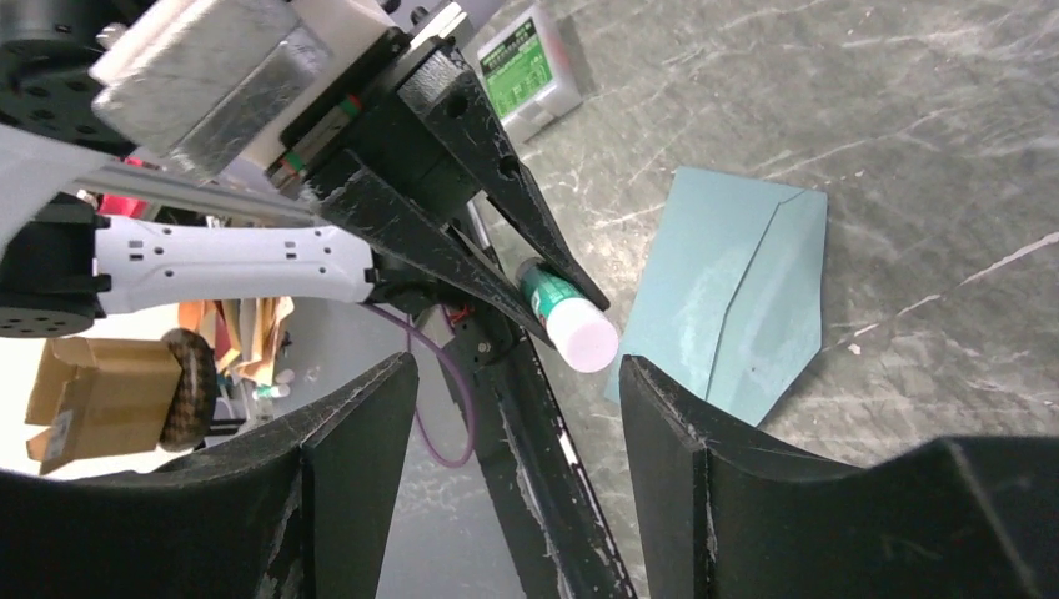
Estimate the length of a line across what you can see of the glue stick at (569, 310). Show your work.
Actual size ~ 1.8 cm
Endpoints: (547, 333), (582, 297)
Size in the image = sqrt((582 - 547)**2 + (333 - 297)**2) = 50 px
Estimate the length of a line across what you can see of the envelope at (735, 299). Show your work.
Actual size ~ 14.8 cm
Endpoints: (641, 282), (819, 315)
Size in the image = sqrt((819 - 641)**2 + (315 - 282)**2) = 181 px
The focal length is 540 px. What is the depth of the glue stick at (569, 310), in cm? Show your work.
Depth = focal length * actual size / size in the image = 540 * 1.8 / 50 = 19.4 cm
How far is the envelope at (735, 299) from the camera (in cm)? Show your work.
Depth = focal length * actual size / size in the image = 540 * 14.8 / 181 = 44.2 cm
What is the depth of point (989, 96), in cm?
35.5
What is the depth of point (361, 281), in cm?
47.6
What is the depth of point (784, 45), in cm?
43.6
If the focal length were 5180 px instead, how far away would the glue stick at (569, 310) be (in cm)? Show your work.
Depth = focal length * actual size / size in the image = 5180 * 1.8 / 50 = 186.5 cm
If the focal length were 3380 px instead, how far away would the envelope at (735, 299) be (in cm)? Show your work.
Depth = focal length * actual size / size in the image = 3380 * 14.8 / 181 = 276.4 cm
